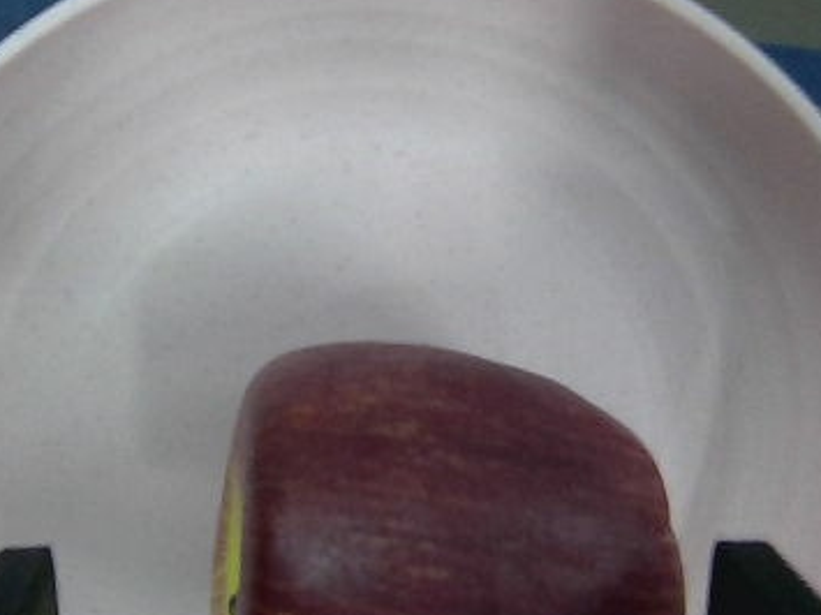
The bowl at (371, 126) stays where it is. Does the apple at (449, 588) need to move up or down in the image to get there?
Up
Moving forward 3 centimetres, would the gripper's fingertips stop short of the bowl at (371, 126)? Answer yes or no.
Yes
